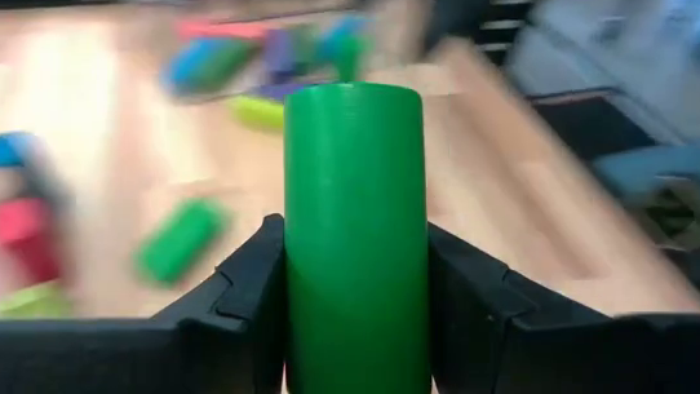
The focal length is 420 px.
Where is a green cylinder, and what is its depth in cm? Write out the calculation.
Location: (353, 137)
Endpoints: (285, 239), (426, 237)
Apparent size = √((426 - 285)² + (239 - 237)²) = 141 px
Actual size ≈ 2.8 cm
Depth = focal length × actual size / apparent size = 420 × 2.8 / 141 = 8.3 cm
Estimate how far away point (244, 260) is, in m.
0.078
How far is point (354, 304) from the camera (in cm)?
7.6
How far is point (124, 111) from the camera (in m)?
0.372
